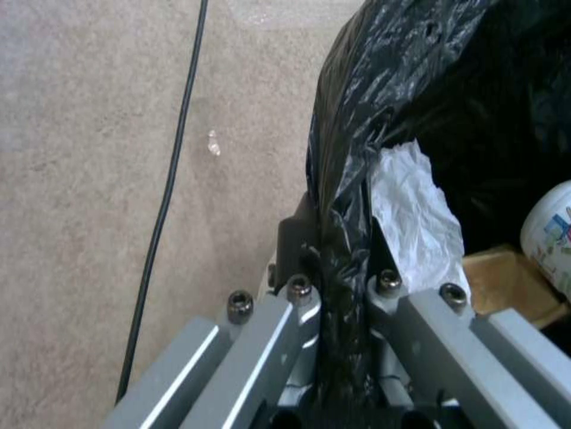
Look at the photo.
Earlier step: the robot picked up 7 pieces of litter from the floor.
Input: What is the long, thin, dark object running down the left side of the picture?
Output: A black cable
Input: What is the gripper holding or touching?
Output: It is gripping the edge of a black plastic bag.
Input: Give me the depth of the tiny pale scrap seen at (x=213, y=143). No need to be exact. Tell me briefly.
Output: It's 40 cm away.
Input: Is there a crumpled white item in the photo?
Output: Yes, there is
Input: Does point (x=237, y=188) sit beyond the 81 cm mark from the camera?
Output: no
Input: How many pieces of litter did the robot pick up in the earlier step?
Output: The robot picked up 7 pieces of litter.
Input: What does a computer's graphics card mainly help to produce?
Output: Images on the screen
